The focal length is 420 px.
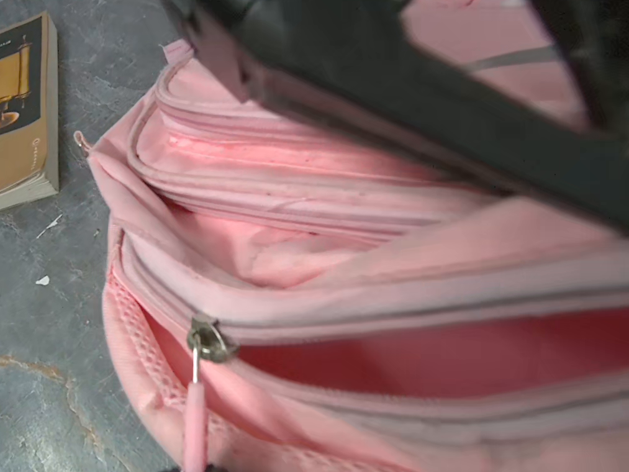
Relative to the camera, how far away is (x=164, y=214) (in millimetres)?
128

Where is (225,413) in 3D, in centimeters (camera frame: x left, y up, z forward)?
(2.3, -4.3, 10.4)

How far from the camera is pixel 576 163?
0.078 meters

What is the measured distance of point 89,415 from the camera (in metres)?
0.222

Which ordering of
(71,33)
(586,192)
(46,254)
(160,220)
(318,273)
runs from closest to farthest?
(586,192)
(318,273)
(160,220)
(46,254)
(71,33)

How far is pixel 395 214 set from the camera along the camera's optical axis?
0.105 metres

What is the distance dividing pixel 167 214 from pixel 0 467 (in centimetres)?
20.6

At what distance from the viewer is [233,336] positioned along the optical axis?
3.82 inches

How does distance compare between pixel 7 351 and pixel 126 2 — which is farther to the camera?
pixel 126 2

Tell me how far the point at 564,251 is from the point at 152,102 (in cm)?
14.8

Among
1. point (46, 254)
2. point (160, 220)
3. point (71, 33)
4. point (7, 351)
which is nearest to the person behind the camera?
point (160, 220)

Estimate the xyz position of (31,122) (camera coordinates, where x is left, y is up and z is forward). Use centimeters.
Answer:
(23.7, 9.3, 30.7)

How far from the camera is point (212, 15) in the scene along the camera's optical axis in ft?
0.195

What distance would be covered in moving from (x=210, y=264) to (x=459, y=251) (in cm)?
5.6

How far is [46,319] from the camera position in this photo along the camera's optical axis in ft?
0.810

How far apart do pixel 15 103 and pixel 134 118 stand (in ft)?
0.816

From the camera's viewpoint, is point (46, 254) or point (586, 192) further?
point (46, 254)

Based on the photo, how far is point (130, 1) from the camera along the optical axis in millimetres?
411

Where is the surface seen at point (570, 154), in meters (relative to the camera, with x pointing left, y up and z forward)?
(-0.036, 0.011, 0.077)

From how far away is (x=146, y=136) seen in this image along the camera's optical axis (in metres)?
0.157

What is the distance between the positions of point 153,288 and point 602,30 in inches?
4.04

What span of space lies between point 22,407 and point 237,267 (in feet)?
0.693

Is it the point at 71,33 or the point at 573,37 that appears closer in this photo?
the point at 573,37
